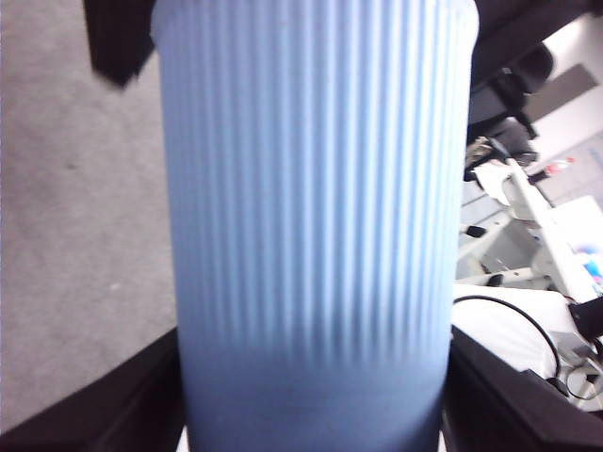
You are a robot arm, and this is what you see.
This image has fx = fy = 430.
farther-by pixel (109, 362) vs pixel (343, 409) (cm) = 19.5
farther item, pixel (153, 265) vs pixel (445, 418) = pixel (153, 265)
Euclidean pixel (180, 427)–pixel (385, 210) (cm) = 7.6
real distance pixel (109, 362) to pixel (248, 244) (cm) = 24.7
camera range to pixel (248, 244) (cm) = 7.1
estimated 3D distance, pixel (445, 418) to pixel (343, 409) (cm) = 4.1
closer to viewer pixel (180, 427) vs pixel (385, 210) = pixel (385, 210)
